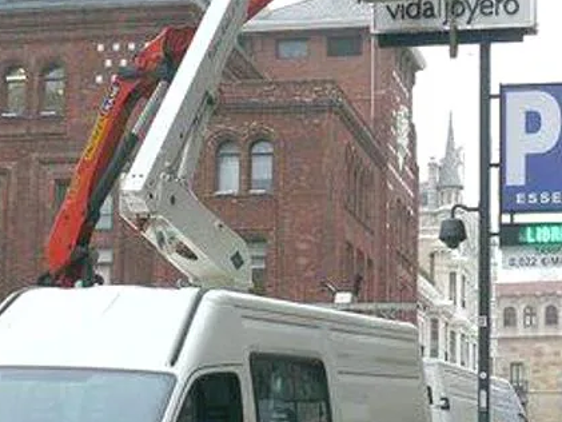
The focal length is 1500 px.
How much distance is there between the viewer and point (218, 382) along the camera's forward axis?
9773 millimetres

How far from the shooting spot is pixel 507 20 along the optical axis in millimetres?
16511

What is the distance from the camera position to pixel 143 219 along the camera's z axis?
12286 millimetres

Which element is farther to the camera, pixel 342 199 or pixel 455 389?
pixel 342 199

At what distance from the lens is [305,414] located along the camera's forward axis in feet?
36.0

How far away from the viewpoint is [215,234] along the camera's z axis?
42.8 ft

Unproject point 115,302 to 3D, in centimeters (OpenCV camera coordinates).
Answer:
(-108, 60, 993)

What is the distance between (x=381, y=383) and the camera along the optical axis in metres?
12.5

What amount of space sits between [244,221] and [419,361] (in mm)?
37541

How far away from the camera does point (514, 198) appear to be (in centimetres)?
1610

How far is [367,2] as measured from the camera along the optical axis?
15732mm

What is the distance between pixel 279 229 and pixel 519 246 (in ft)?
114

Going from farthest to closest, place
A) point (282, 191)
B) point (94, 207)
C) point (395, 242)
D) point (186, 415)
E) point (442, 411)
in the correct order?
point (395, 242)
point (282, 191)
point (442, 411)
point (94, 207)
point (186, 415)

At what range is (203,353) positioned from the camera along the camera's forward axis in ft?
31.6

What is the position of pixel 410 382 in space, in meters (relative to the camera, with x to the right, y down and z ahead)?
(1.15, 1.52, 13.21)

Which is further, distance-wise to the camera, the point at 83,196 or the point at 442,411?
the point at 442,411

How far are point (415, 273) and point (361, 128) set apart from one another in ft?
55.8

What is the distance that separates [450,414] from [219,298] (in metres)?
15.3

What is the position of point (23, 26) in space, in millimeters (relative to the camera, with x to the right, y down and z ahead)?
(-9052, -6522, 53698)

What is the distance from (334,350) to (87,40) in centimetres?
4269

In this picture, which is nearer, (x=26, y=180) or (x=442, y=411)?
(x=442, y=411)

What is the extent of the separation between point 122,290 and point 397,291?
55.6m

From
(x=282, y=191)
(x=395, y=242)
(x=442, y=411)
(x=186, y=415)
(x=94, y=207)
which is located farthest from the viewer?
(x=395, y=242)
